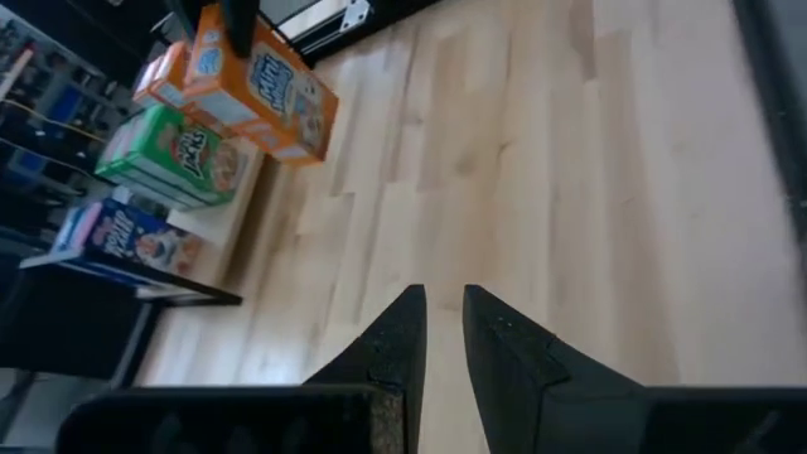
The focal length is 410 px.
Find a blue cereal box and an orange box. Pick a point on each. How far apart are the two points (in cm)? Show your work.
Blue cereal box: at (107, 227), depth ≈ 45.5 cm
Orange box: at (265, 95), depth ≈ 31.9 cm
Gap across the image ≈ 24.8 cm
Depth gap = 45.5 − 31.9 = 13.6 cm
Distance = √(gap across the image² + depth gap²) = √(24.8² + 13.6²) = 28.3 cm
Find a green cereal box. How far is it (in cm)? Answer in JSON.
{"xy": [167, 158], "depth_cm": 48.0}
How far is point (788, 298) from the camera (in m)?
0.222
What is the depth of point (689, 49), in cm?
31.5
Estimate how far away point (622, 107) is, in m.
0.327
